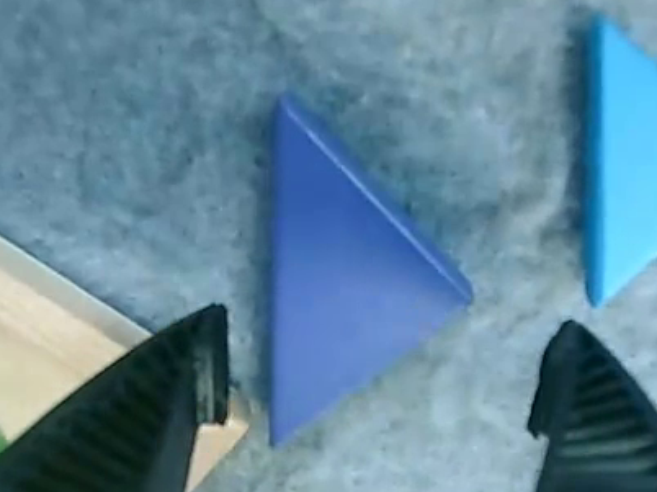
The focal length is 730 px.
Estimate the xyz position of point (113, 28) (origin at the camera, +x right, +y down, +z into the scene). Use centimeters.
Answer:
(-3.5, -3.5, 11.6)

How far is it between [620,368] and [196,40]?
80 mm

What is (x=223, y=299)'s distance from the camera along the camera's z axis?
0.446 ft

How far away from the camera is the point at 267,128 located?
124mm

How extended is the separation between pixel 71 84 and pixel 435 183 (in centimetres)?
6.4

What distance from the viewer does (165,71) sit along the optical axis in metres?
0.119

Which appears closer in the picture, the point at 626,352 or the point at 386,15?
the point at 386,15

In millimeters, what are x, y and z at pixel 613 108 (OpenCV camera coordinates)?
(44, -21, 116)

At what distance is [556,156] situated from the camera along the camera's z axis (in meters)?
0.127

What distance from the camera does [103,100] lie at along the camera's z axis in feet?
0.397

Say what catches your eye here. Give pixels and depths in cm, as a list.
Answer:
- light blue triangle (646,167): 12.0 cm
- dark blue triangle (350,275): 12.5 cm

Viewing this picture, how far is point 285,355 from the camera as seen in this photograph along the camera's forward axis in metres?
0.131

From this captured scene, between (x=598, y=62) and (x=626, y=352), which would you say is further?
(x=626, y=352)

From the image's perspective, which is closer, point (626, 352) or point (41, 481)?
point (41, 481)

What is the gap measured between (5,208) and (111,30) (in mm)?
38

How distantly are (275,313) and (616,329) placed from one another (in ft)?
0.207

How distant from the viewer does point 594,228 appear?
125 millimetres

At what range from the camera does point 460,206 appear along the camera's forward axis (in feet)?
0.427
